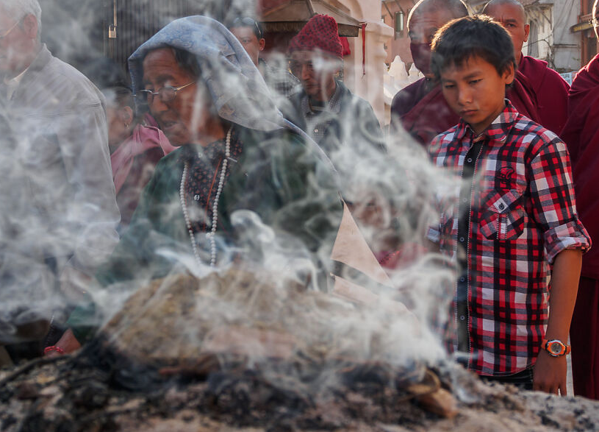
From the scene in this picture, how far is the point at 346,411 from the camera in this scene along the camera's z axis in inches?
53.0

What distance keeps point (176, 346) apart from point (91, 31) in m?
5.07

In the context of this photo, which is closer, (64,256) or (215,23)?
(215,23)

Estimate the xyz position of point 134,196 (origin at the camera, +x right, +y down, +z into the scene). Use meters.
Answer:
(-0.97, -0.11, 3.69)

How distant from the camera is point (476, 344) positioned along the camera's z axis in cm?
232

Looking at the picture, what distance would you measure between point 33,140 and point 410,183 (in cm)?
176

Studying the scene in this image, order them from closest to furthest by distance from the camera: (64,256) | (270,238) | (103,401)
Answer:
(103,401), (270,238), (64,256)

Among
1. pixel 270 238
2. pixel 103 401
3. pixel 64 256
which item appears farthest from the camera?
pixel 64 256

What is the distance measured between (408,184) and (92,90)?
5.30 ft

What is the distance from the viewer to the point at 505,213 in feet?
7.40

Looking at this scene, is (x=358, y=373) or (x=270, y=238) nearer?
(x=358, y=373)

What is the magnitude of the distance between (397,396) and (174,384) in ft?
1.63

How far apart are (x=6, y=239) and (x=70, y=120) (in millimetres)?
652

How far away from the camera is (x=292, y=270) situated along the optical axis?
1.90 meters

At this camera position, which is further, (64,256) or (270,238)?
(64,256)

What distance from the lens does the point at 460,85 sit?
93.0 inches

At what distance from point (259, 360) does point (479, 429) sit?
0.49 metres

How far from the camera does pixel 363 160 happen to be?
152 inches

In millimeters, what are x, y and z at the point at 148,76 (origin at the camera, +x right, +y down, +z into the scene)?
(-548, -505, 2269)

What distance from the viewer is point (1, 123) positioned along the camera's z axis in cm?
256

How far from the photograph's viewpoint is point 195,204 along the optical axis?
2.23 metres

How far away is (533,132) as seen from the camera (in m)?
2.24

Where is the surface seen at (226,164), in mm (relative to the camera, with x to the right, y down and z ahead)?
(-262, -185, 2265)
